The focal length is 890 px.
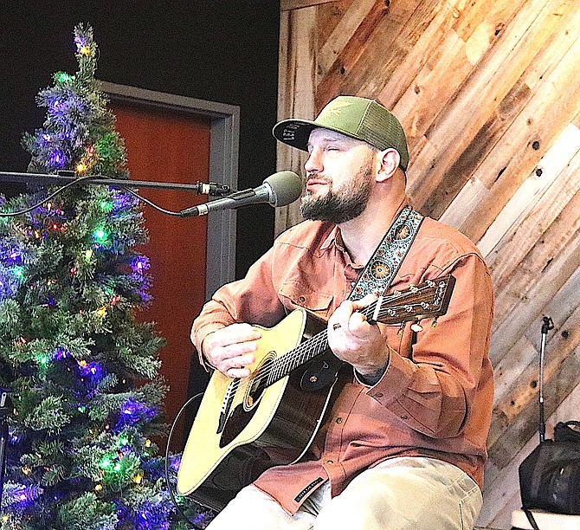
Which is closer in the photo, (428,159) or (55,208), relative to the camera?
(55,208)

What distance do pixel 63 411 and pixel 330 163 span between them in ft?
4.19

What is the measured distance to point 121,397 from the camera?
9.75 ft

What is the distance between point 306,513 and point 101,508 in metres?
1.05

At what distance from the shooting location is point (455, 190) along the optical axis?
3867mm

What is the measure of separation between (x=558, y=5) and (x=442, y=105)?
63cm

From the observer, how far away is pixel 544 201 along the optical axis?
3.59m

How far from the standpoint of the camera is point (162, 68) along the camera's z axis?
414 cm

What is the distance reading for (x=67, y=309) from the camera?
295cm

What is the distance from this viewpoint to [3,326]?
114 inches

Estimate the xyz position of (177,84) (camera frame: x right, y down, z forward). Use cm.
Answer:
(-53, -85, 419)

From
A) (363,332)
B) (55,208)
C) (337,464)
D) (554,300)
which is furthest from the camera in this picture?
(554,300)

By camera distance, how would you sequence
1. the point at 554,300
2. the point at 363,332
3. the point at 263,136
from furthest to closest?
the point at 263,136, the point at 554,300, the point at 363,332

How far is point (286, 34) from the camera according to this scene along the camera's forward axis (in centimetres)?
455

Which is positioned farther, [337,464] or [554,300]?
[554,300]

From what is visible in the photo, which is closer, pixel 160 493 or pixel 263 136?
pixel 160 493

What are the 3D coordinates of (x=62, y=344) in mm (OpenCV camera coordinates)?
(-737, 257, 2889)

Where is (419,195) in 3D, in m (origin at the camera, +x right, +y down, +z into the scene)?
(0.58, -0.31, 3.99)

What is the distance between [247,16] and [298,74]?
0.38m

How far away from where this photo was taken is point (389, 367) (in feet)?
5.83

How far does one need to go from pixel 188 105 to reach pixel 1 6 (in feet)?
3.09

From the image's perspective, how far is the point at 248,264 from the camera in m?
4.39

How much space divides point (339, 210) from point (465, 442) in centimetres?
65
